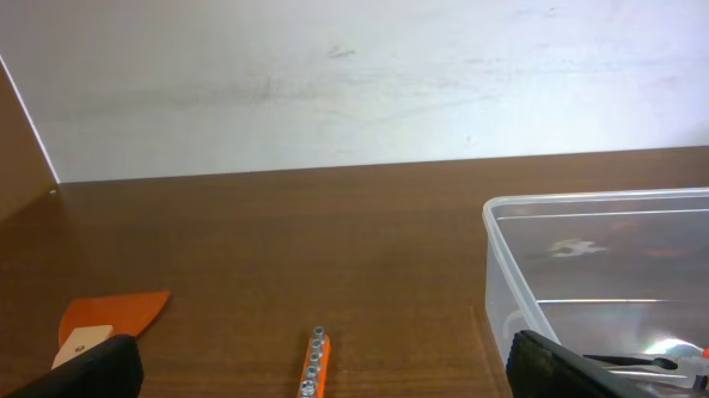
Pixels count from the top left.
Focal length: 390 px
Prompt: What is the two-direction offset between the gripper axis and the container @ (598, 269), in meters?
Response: right by 0.224; down by 0.107

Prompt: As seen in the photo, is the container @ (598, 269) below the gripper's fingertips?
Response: no

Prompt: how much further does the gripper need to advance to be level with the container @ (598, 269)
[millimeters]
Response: 196

